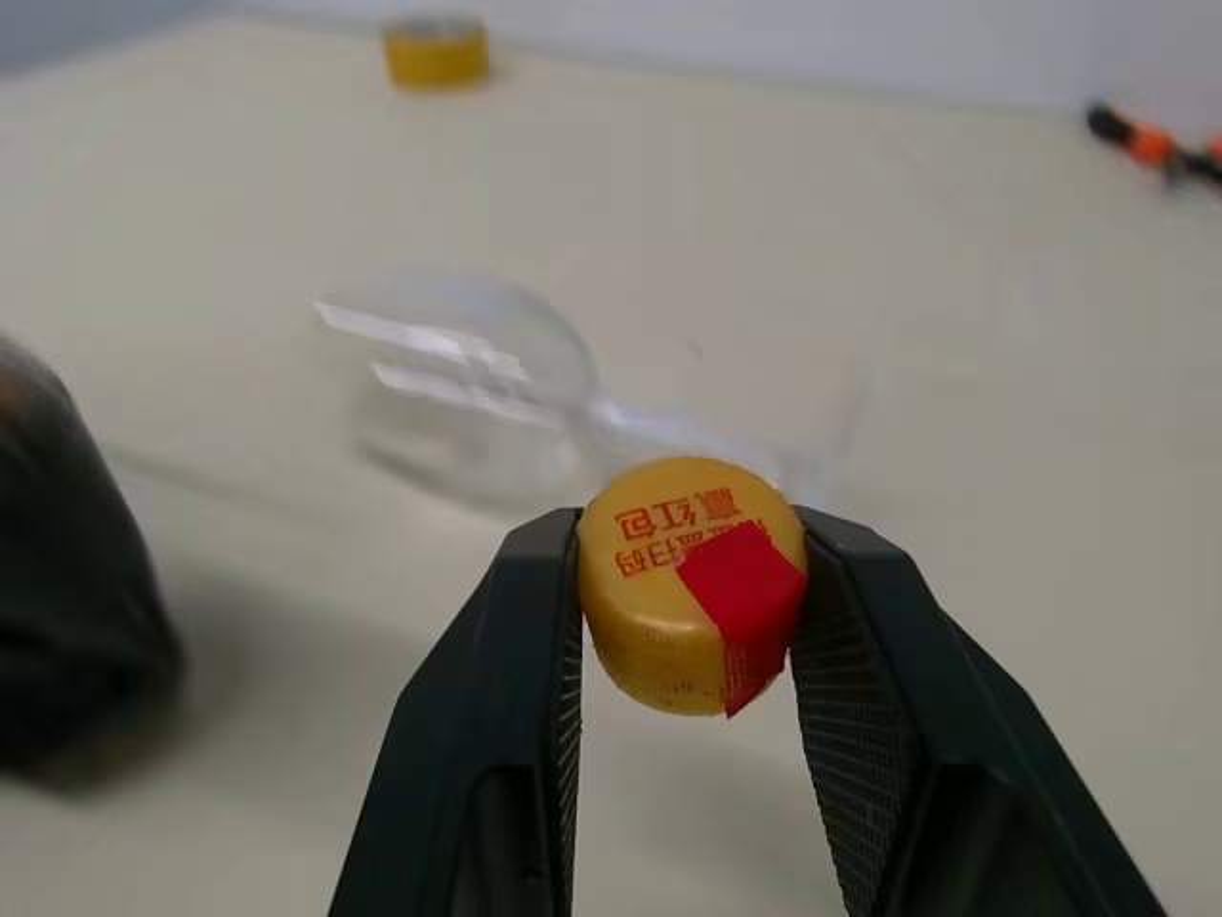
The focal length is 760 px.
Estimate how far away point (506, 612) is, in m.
0.07
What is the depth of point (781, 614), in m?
0.08
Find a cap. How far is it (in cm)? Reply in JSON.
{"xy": [692, 608], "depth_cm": 7.8}
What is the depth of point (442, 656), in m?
0.07
